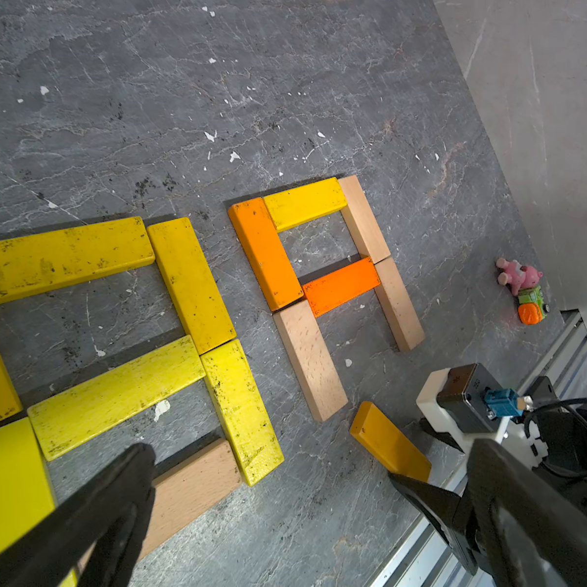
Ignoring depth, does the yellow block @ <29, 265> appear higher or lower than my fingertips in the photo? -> Higher
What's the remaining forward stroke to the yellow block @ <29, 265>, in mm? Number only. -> 106
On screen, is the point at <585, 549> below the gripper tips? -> Yes
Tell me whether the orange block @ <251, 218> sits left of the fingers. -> Yes
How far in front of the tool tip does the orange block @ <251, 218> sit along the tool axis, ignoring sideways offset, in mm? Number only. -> 199
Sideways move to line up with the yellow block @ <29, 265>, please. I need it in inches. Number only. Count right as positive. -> -6
